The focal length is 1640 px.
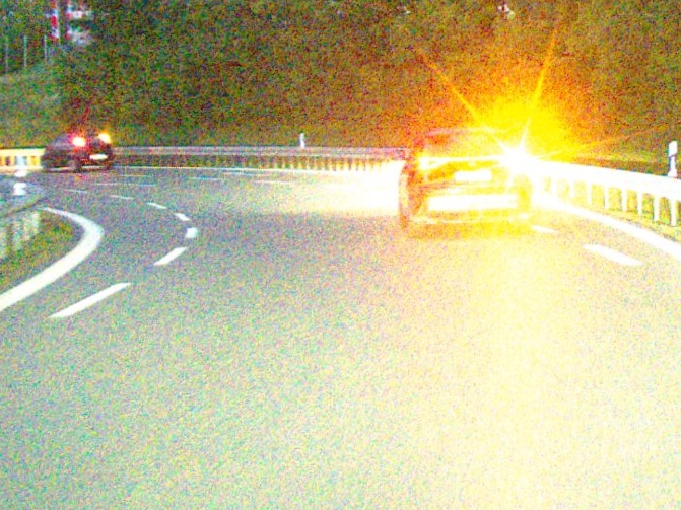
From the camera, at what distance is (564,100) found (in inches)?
1816

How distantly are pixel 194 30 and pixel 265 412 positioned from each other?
203 feet

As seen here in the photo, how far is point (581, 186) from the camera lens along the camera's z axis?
36895 millimetres

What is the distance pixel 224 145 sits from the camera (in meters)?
65.6

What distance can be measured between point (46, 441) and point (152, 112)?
65.0 metres

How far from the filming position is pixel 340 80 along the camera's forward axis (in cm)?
6157

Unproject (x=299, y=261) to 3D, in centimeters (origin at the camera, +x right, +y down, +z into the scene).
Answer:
(-50, 7, 2100)

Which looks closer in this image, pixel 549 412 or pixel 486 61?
pixel 549 412

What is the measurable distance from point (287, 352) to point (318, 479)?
454 centimetres

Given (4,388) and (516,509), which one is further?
(4,388)

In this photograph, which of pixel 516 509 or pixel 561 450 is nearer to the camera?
pixel 516 509

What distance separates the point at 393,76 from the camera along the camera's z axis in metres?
58.4

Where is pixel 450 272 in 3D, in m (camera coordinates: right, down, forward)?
(1.25, 0.19, 18.71)

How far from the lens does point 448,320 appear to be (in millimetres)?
13752

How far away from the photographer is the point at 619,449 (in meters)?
7.97

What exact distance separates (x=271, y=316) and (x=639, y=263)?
6.10 m

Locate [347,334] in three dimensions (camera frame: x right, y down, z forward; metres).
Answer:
(0.07, 0.59, 13.06)

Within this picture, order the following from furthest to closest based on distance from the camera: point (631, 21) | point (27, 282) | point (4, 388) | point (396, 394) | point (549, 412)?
point (631, 21) > point (27, 282) > point (4, 388) > point (396, 394) > point (549, 412)

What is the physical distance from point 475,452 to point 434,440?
0.32m

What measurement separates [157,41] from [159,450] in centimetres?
6778

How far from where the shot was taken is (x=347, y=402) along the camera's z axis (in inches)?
379

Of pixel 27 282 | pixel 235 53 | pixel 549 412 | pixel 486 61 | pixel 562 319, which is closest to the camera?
pixel 549 412

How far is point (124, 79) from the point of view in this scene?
74482 mm
